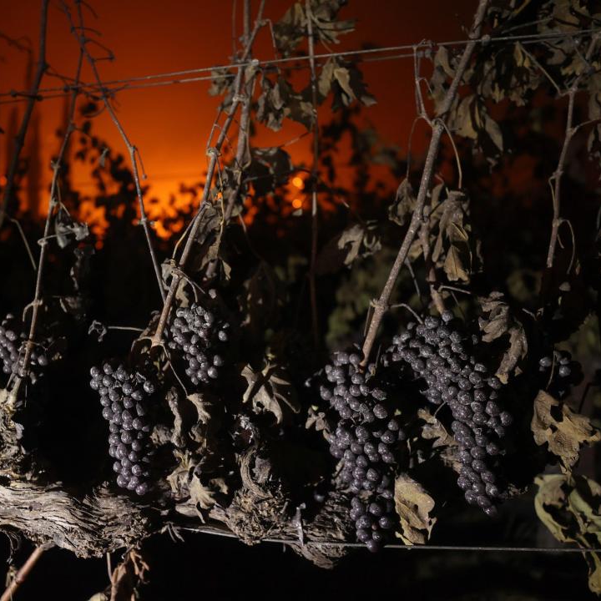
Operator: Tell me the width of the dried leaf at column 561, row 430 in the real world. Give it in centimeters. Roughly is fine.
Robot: 6
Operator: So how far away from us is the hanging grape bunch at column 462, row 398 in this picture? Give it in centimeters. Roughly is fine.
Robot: 75
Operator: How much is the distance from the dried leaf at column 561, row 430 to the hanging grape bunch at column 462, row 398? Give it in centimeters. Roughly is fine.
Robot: 10
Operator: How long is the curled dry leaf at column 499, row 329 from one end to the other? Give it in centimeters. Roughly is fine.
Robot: 9
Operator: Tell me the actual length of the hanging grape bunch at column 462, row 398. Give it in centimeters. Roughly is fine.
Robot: 20
